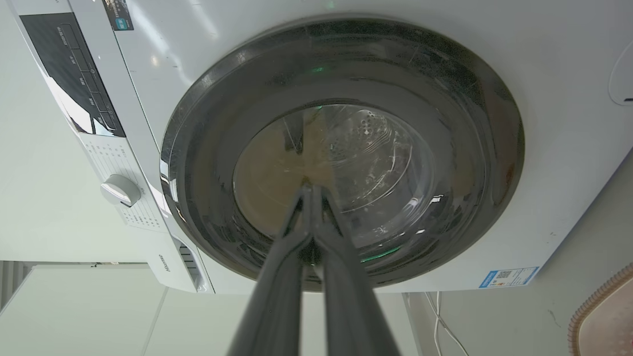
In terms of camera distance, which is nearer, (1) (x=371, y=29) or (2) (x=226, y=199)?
(1) (x=371, y=29)

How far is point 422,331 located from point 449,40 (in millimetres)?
1376

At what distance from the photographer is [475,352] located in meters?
0.909

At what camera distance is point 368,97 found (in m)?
0.325

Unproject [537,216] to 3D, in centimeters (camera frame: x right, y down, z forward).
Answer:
(39.5, 6.9, 50.8)

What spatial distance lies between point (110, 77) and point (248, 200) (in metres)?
0.250

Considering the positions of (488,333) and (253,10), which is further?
(488,333)

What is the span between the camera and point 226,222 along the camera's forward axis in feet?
1.486

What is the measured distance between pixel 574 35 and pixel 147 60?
0.502m

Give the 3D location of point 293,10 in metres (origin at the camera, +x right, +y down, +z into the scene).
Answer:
(-0.024, -0.175, 0.294)

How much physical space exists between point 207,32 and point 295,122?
15.8 cm

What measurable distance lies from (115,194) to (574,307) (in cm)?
88.0

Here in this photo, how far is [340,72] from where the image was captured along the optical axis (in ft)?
0.985

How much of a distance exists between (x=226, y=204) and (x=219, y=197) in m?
0.020

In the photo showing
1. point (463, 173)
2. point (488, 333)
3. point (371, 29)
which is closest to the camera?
point (371, 29)

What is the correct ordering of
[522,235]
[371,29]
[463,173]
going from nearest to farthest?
[371,29]
[463,173]
[522,235]

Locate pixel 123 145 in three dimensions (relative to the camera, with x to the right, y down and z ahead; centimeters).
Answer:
(-28.4, -4.9, 40.4)

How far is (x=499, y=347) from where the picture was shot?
786 mm

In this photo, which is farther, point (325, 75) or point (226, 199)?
point (226, 199)

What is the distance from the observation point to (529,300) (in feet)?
2.210

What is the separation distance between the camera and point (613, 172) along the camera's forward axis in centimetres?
47.5

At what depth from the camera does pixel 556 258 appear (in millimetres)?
599

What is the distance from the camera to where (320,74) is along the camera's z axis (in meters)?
0.300
